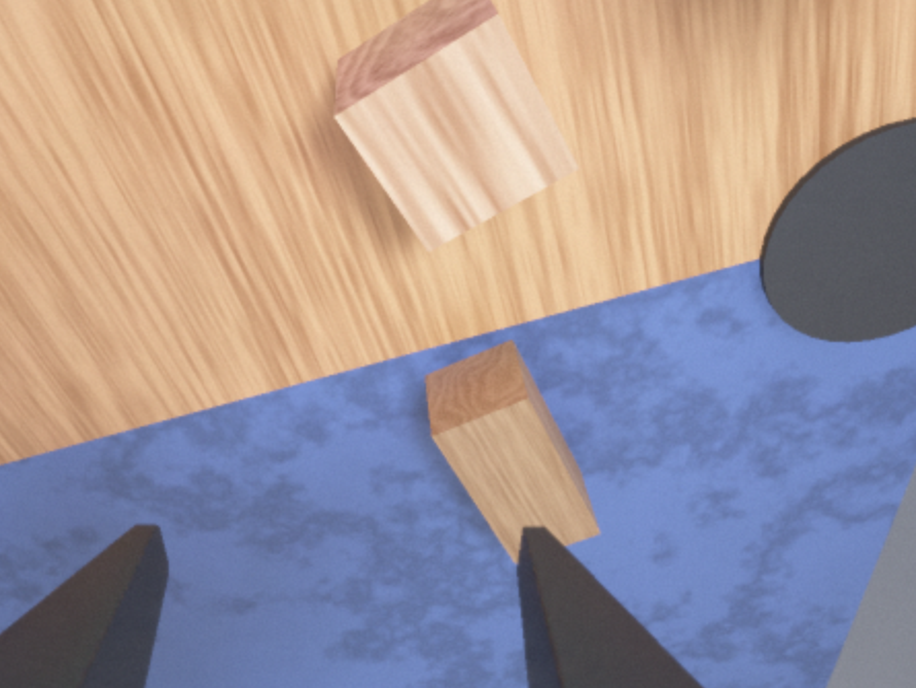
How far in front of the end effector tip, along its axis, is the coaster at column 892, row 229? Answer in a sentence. For the fingertips to be even with the coaster at column 892, row 229, the arm must advance 6.6 in.
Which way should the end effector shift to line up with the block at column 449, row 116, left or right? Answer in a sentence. The block at column 449, row 116 lies to the gripper's right.
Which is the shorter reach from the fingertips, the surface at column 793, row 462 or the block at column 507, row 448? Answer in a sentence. Measured against the surface at column 793, row 462 and the block at column 507, row 448, the gripper tips sit closer to the block at column 507, row 448.
